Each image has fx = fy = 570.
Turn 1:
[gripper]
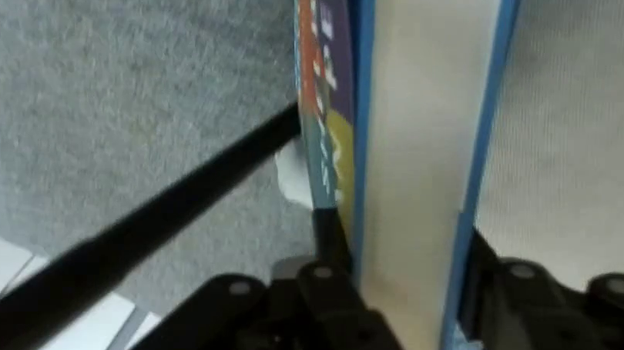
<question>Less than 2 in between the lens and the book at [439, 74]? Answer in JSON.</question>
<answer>{"answer": false}</answer>
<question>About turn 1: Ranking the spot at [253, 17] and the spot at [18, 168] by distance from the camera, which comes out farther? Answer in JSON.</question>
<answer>{"answer": "spot at [18, 168]"}</answer>
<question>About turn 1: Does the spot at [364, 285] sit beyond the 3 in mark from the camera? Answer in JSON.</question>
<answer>{"answer": true}</answer>
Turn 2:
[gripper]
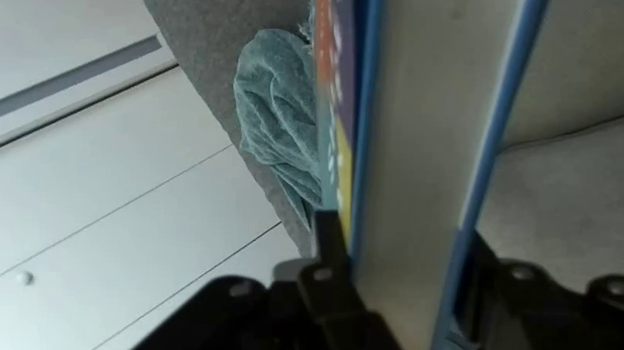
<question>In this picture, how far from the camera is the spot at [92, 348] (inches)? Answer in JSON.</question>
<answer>{"answer_in": 71.4}</answer>
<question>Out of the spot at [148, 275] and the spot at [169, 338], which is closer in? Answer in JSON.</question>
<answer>{"answer": "spot at [169, 338]"}</answer>
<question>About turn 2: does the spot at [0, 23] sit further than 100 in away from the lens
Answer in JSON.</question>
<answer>{"answer": false}</answer>
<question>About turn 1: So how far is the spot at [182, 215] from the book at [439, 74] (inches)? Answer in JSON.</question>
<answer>{"answer_in": 8.9}</answer>
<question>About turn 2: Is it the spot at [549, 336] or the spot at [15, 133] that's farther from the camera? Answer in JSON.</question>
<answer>{"answer": "spot at [15, 133]"}</answer>
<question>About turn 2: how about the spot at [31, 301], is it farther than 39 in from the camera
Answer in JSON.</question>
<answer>{"answer": true}</answer>
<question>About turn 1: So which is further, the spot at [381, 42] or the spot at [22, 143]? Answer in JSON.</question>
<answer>{"answer": "spot at [22, 143]"}</answer>
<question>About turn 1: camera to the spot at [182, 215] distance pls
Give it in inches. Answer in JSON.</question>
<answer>{"answer_in": 12.8}</answer>
